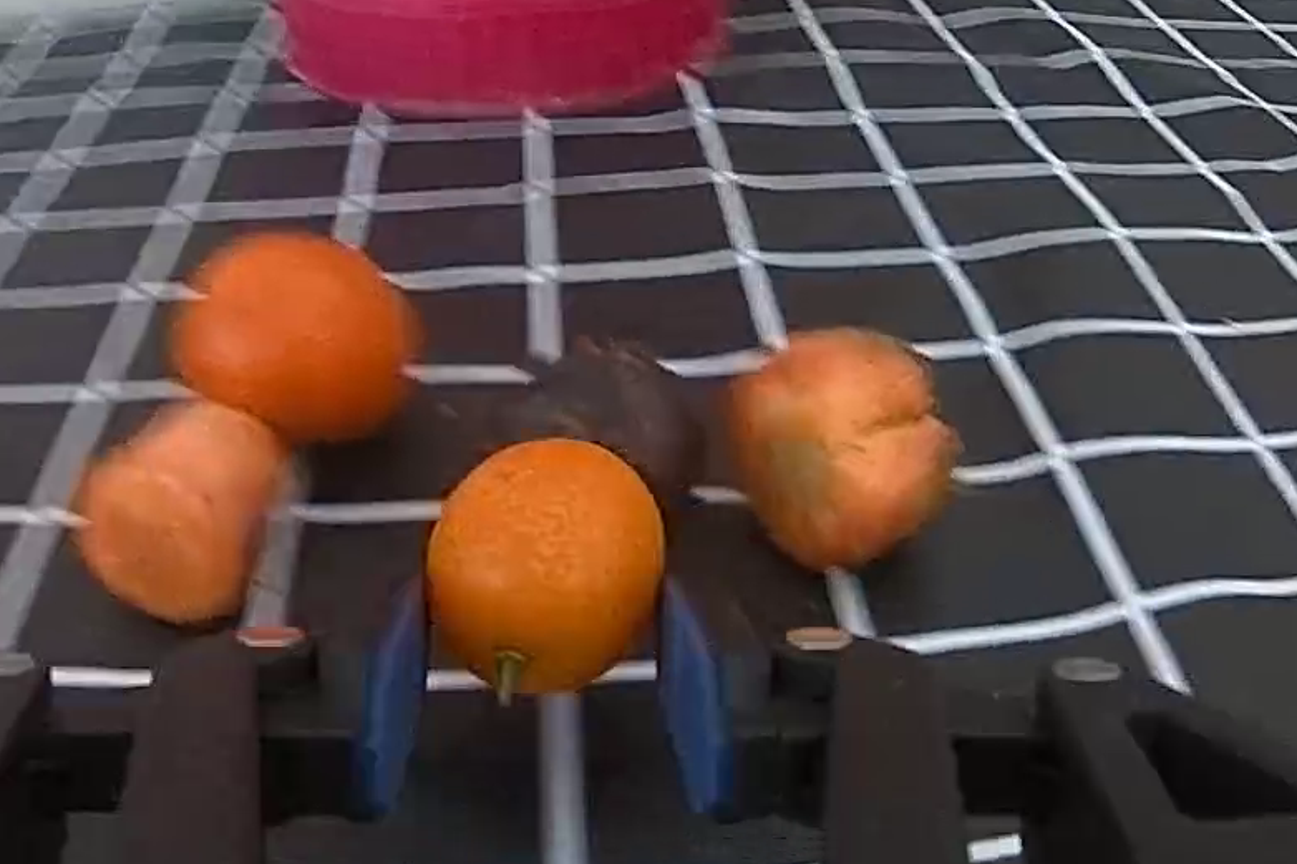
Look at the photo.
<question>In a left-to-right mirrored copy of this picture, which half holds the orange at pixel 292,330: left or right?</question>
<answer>Right</answer>
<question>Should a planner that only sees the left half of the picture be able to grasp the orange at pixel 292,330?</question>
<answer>Yes</answer>
